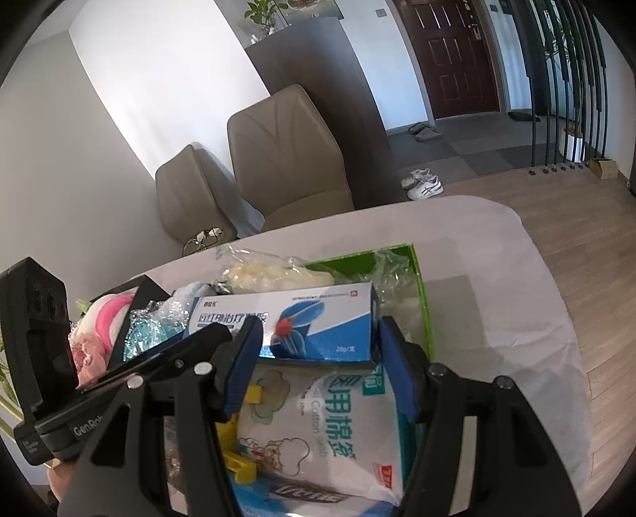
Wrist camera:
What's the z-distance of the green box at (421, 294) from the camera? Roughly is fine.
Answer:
5 inches
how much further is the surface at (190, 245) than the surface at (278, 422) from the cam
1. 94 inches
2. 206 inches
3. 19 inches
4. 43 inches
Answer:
4.
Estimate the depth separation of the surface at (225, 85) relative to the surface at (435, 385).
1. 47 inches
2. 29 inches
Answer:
2.
